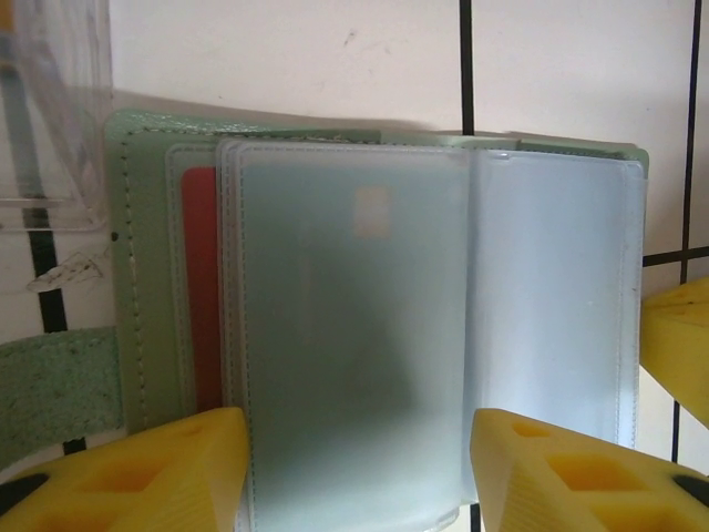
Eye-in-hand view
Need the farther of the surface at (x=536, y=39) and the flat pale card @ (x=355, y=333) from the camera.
the surface at (x=536, y=39)
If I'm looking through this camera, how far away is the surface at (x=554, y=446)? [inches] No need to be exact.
3 in
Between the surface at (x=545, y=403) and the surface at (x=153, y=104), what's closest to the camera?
the surface at (x=153, y=104)
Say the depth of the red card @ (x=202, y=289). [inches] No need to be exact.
4 in
